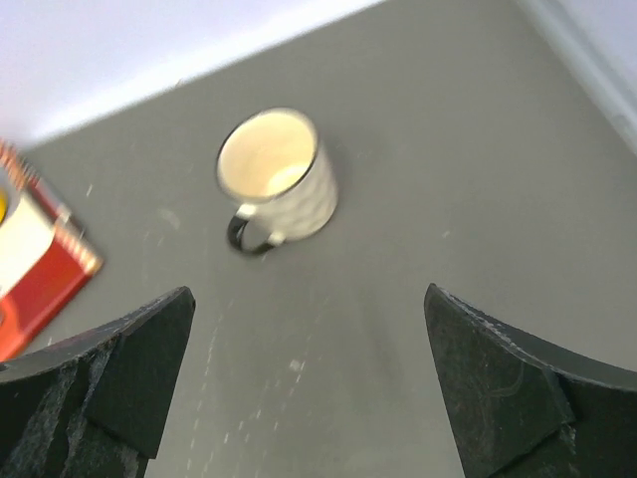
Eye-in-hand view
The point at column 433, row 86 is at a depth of 411 mm.
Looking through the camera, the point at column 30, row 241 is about 461 mm away.
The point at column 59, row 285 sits 418 mm from the camera.
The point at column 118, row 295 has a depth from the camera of 406 mm.
